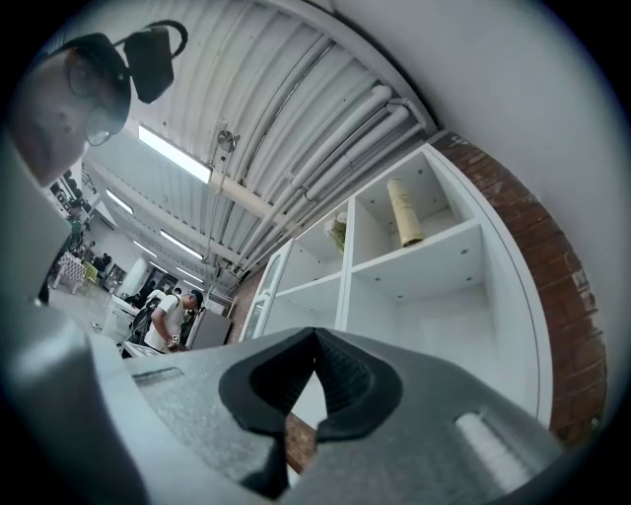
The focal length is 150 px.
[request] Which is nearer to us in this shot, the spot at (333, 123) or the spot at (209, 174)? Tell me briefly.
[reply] Should be the spot at (333, 123).
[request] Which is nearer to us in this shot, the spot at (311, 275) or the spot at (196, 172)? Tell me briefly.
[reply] Should be the spot at (311, 275).
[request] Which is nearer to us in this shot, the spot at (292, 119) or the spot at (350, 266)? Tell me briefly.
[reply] Should be the spot at (350, 266).
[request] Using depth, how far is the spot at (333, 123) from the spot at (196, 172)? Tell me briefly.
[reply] About 58.4in, straight-line.
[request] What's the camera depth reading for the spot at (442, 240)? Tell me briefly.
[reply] Somewhere near 7.8in.
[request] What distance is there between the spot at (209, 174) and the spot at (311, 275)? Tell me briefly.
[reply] Around 59.6in.
